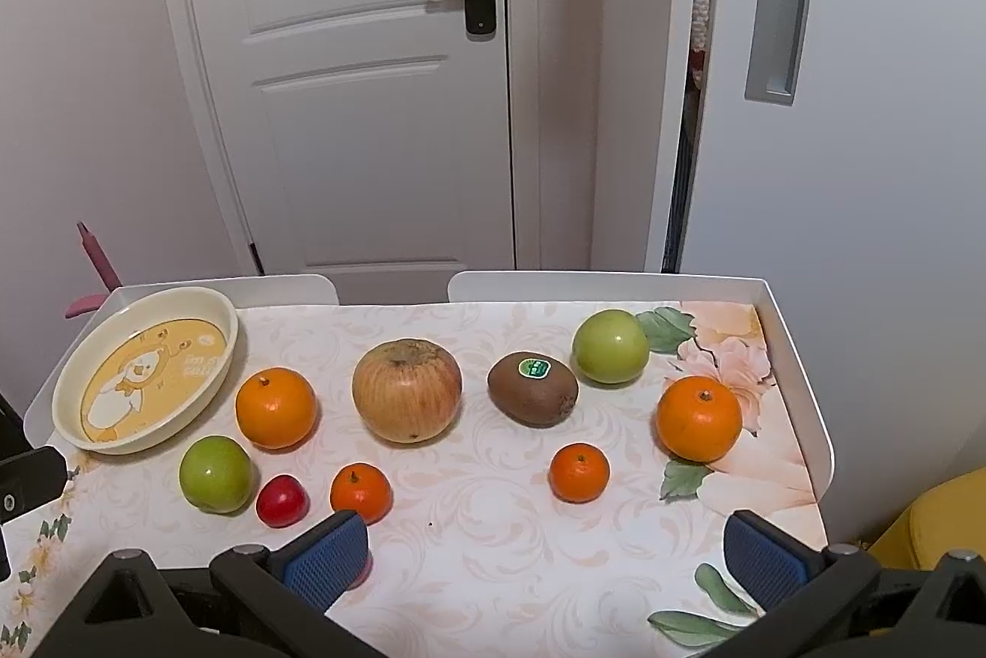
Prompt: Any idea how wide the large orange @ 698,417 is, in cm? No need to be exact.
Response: 6

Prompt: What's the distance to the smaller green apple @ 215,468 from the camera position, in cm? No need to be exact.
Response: 32

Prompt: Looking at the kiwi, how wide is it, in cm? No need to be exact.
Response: 6

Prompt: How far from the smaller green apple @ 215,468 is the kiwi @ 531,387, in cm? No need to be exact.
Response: 22

